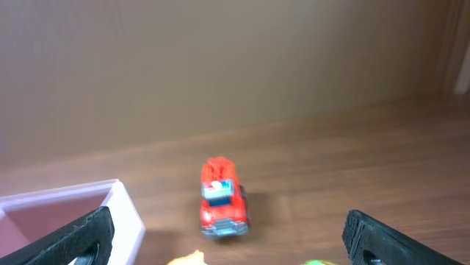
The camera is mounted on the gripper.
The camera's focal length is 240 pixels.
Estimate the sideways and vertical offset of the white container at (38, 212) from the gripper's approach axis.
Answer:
28.4 cm to the left, 17.8 cm down
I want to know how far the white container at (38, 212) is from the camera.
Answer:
34.3 cm
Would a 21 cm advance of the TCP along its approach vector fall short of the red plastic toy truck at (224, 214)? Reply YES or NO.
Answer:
NO
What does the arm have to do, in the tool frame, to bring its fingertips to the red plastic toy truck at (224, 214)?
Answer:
1.2 cm to the left, 15.0 cm down, 15.9 cm forward
